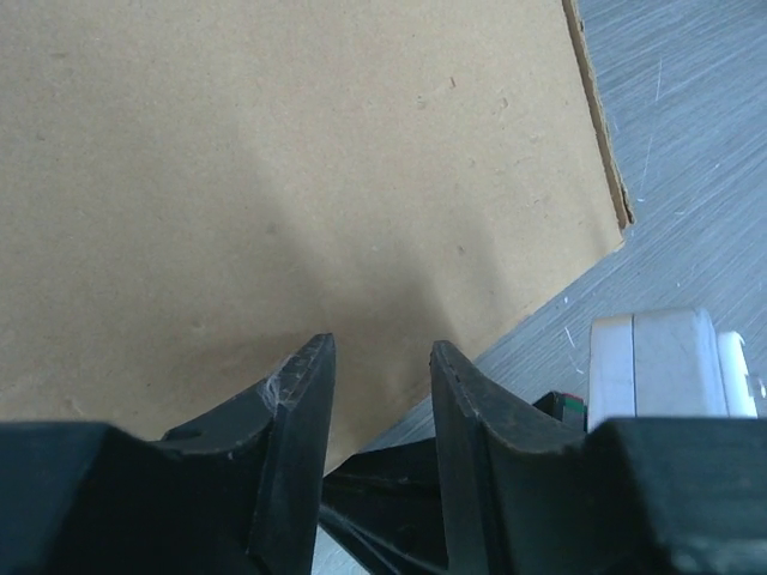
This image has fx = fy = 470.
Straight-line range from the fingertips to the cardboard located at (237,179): 6.5 centimeters.
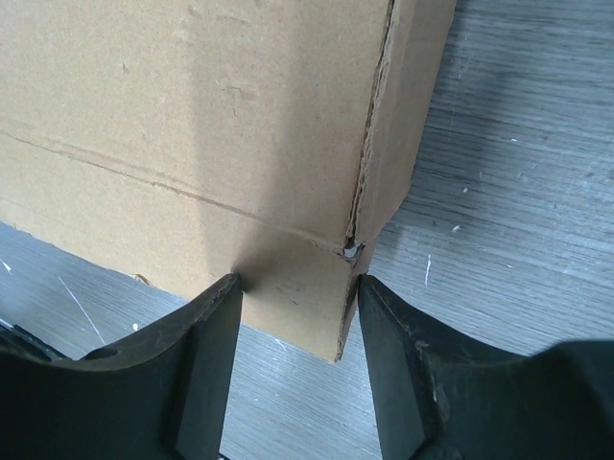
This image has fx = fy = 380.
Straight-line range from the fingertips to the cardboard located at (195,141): 6.4 centimeters.
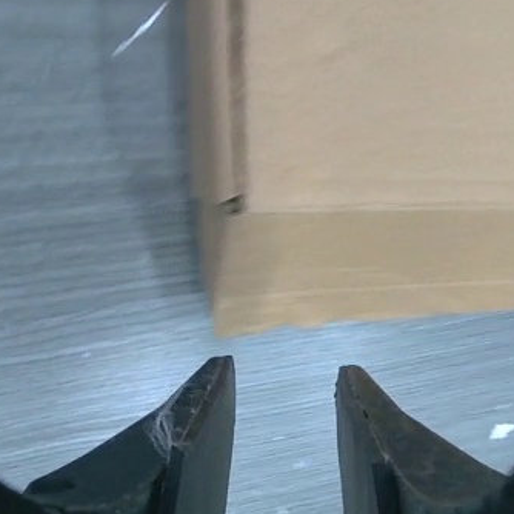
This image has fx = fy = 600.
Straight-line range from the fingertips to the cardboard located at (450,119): 9.8 centimeters.
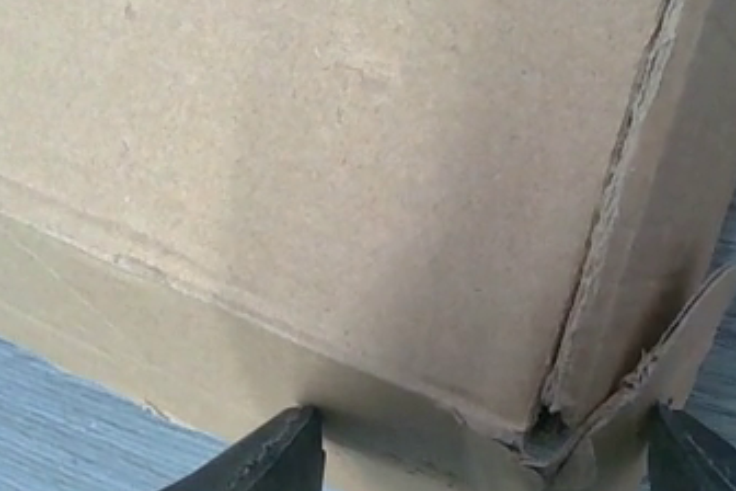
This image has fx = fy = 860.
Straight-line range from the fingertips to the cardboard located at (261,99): 6.3 centimeters.
